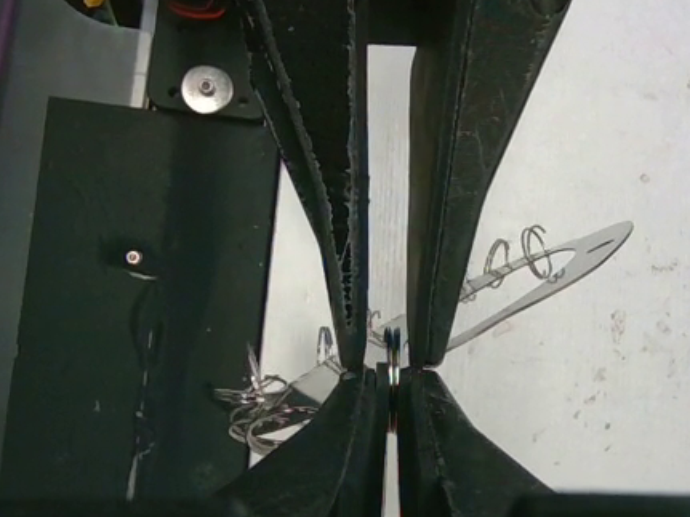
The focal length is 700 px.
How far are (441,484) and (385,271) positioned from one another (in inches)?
13.57

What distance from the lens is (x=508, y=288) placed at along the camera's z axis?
17.10 inches

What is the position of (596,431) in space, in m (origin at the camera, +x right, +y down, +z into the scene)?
(0.161, 0.111, 0.429)

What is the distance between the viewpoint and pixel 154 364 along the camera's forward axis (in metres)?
0.404

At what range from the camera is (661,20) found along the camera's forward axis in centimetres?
47.0

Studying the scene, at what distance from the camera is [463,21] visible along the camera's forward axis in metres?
0.111

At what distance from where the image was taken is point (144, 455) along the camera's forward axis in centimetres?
39.7

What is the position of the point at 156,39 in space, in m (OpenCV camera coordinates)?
(-0.109, -0.128, 0.423)

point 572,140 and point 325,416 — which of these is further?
point 572,140

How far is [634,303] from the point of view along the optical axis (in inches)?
17.42

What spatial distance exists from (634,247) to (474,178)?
364mm

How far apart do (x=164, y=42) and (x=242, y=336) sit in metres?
0.179

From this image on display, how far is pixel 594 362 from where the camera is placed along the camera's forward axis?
434 mm

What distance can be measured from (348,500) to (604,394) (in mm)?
387

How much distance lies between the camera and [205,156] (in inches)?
16.63

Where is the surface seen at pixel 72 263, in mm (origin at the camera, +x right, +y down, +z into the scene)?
(-152, 3, 406)

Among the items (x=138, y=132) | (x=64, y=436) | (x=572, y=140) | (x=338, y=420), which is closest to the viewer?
(x=338, y=420)

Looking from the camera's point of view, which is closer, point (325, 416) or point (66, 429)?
point (325, 416)

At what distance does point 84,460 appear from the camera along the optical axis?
1.290 feet

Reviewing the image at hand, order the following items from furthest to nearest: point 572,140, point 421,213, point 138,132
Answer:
1. point 572,140
2. point 138,132
3. point 421,213

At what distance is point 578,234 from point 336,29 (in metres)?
0.366

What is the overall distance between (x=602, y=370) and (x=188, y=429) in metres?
0.259
